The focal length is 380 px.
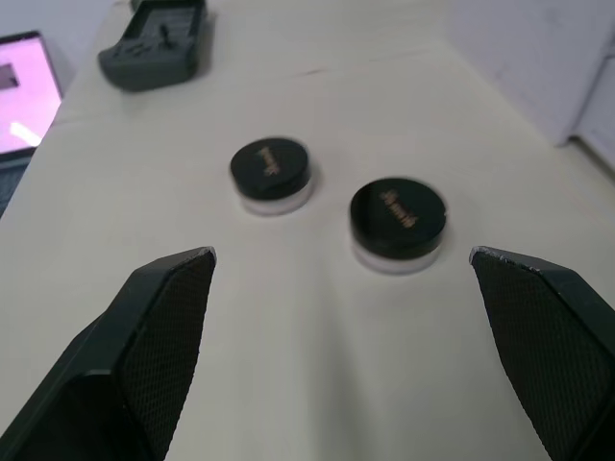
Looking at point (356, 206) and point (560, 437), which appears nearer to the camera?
point (560, 437)

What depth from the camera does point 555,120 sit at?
0.844 feet

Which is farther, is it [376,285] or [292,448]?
[376,285]

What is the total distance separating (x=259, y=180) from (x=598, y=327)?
0.648 ft

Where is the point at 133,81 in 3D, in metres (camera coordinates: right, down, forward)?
(-0.178, -0.146, 0.377)

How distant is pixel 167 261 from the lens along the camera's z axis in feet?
0.275

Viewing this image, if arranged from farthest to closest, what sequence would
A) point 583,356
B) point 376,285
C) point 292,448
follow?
point 376,285 → point 292,448 → point 583,356

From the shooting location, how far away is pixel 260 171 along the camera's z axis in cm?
24.1

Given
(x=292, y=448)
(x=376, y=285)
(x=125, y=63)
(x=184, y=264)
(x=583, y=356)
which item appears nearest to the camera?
(x=583, y=356)

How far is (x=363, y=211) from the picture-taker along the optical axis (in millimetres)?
207

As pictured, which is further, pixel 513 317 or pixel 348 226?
pixel 348 226

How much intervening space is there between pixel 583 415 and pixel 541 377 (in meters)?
0.011

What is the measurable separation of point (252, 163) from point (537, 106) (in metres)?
0.212

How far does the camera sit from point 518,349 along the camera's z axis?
3.11 inches

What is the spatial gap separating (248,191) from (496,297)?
0.171 metres

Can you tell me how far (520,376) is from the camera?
0.256 feet

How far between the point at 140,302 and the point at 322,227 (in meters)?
0.171

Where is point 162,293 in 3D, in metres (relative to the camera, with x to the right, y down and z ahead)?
(-0.027, 0.012, 0.068)

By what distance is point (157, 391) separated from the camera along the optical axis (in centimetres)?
6.4

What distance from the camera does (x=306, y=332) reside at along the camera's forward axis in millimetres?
185

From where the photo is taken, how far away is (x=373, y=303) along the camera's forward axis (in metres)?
0.192

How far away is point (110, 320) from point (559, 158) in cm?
27.5

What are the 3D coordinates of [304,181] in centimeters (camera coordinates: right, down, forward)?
(-0.4, -2.9, 24.1)
